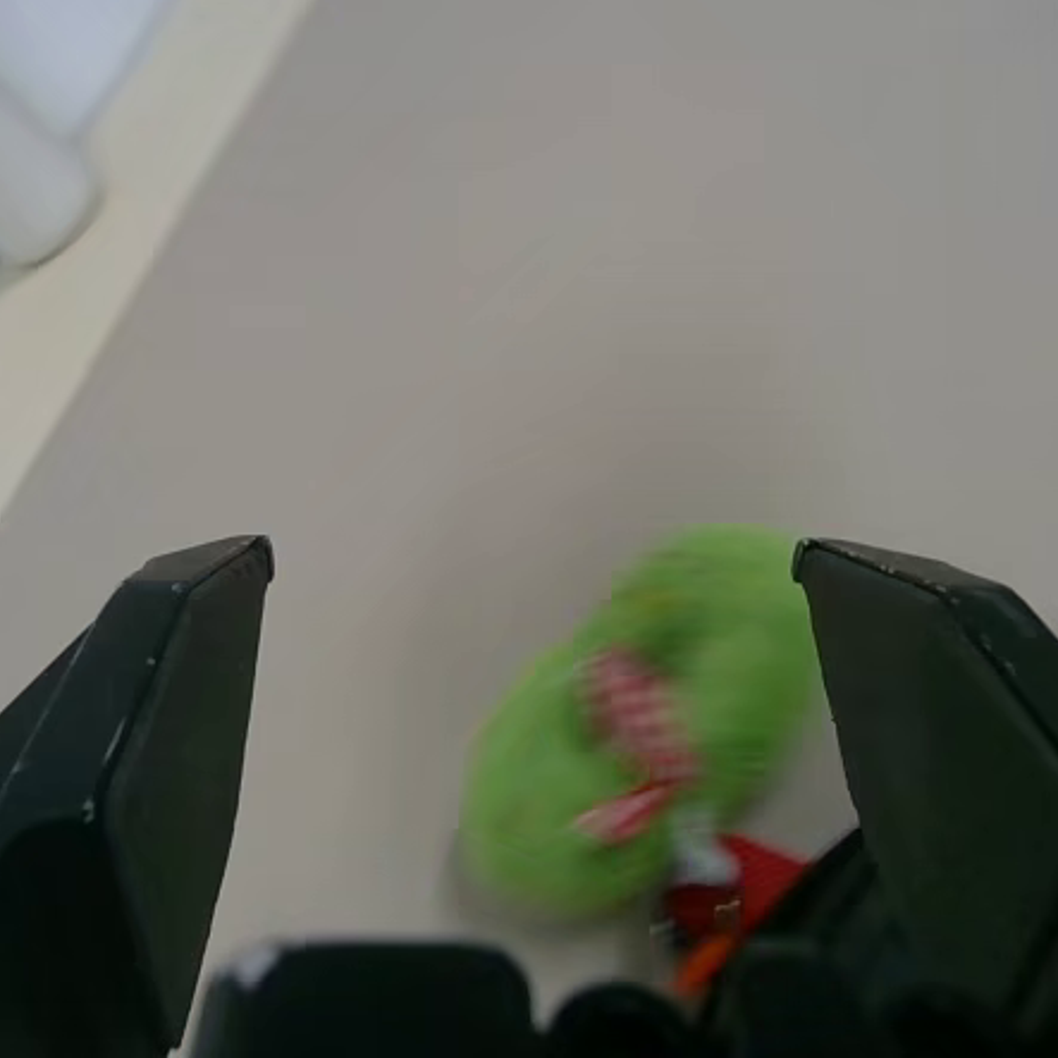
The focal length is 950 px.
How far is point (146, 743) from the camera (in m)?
0.065
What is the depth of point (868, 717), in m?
0.088
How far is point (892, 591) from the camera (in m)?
0.085
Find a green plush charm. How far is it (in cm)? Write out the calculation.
Pixel: (641, 734)
Endpoints: (561, 645), (746, 803)
Size in the image = sqrt((746 - 561)^2 + (803 - 645)^2) = 243 px
True size ≈ 4.7 cm
Distance from the camera = focal length * true size / size in the image = 950 * 4.7 / 243 = 18.4 cm
